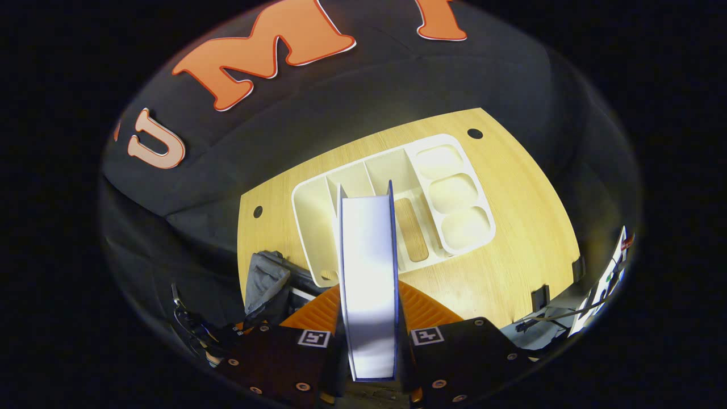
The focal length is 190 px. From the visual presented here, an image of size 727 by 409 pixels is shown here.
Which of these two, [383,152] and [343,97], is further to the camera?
[343,97]

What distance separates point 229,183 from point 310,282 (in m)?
0.56

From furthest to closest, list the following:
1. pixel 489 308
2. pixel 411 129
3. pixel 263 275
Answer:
pixel 411 129 > pixel 263 275 > pixel 489 308

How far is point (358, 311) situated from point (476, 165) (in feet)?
1.64

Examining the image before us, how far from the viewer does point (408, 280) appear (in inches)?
14.61

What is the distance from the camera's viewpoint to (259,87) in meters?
0.27

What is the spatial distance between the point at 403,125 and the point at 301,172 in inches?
16.38

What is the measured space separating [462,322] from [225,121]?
58.1 centimetres

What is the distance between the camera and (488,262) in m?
0.32

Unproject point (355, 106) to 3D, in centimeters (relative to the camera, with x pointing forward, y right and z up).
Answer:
(42.7, -2.5, 32.2)

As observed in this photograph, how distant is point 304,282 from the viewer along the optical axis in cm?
43.3

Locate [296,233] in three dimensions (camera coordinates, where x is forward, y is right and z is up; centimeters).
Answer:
(52.7, -21.0, -8.3)

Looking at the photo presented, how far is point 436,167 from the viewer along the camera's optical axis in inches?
11.50

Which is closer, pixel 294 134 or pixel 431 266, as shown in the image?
pixel 431 266

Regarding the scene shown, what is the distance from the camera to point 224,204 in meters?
0.72

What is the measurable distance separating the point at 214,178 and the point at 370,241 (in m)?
0.73

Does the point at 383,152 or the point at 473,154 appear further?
the point at 473,154

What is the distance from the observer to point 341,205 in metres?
0.11

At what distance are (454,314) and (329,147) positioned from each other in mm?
631

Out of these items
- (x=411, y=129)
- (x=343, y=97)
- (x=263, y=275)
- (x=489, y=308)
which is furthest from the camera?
(x=411, y=129)

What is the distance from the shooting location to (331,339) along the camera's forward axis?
62 millimetres

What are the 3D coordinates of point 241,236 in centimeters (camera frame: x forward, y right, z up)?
(60.9, -49.9, -12.3)

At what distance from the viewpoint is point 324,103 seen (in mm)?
389
